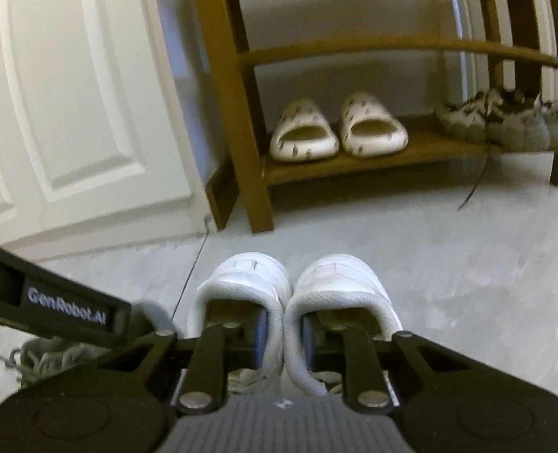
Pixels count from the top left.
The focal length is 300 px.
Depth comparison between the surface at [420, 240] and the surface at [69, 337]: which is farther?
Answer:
The more distant is the surface at [420, 240].
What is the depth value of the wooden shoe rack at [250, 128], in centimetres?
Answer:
It's roughly 41.5 centimetres from the lens.
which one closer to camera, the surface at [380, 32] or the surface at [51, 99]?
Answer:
The surface at [51, 99], by the look of it.
